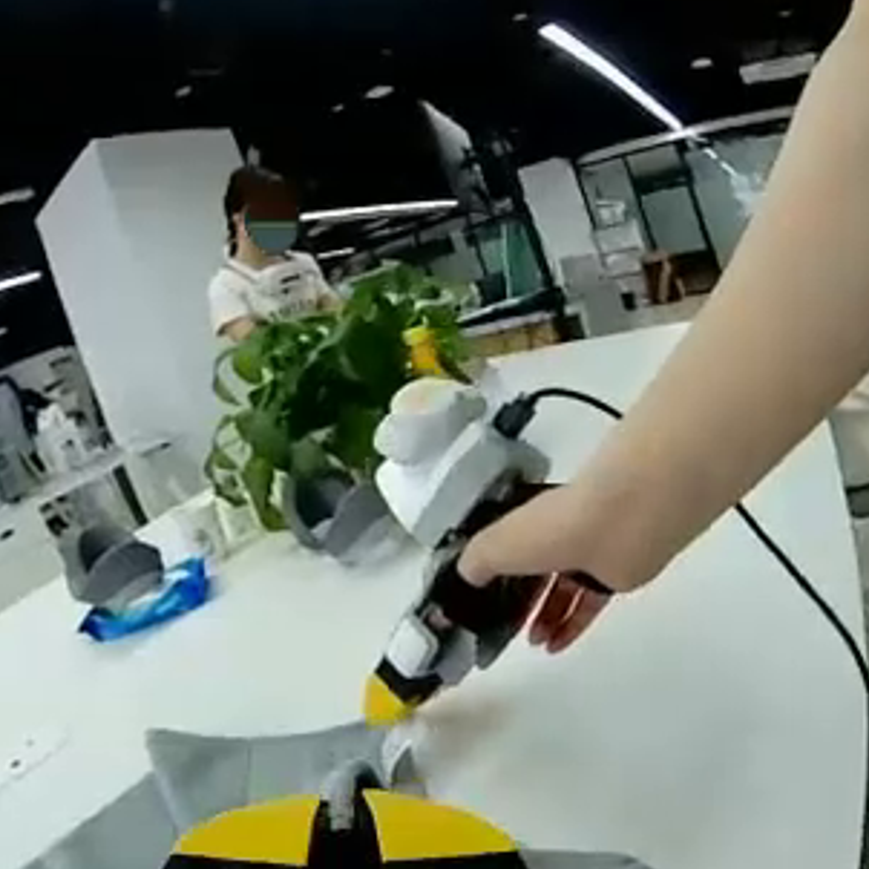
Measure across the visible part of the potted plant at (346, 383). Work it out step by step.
Physical span ≈ 38.3 cm
Edges: (205, 467), (455, 319)
Span in the image = √((455 − 205)² + (467 − 319)²) = 291 px
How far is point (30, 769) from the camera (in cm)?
44.7
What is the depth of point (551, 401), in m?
1.065
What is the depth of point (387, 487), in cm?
32.9
